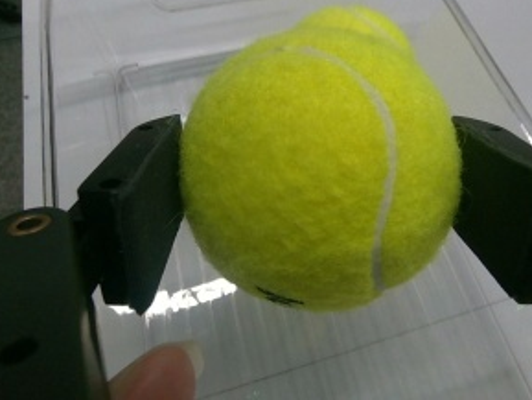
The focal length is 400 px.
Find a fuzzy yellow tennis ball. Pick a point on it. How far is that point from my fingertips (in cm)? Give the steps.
Where the fingertips would meet: pixel (306, 161), depth ≈ 10.8 cm
Fuzzy yellow tennis ball: pixel (319, 153), depth ≈ 8.0 cm
Forward = object depth − fingertip depth = 8.0 − 10.8 = -2.8 cm
Right of the fingertips ≈ 0.1 cm
Down from the fingertips ≈ 0.0 cm
Distance = √(forward² + right² + down²) = √((-2.8)² + 0.1² + 0.0²) = 2.8 cm
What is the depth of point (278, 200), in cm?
8.2
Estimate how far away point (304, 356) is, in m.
0.169
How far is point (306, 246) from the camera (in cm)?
8.3
